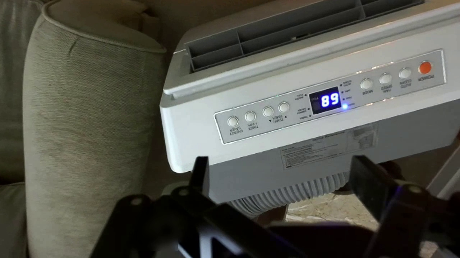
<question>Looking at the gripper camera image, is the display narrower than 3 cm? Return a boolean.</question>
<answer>False</answer>
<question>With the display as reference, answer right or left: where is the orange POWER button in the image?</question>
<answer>Right</answer>
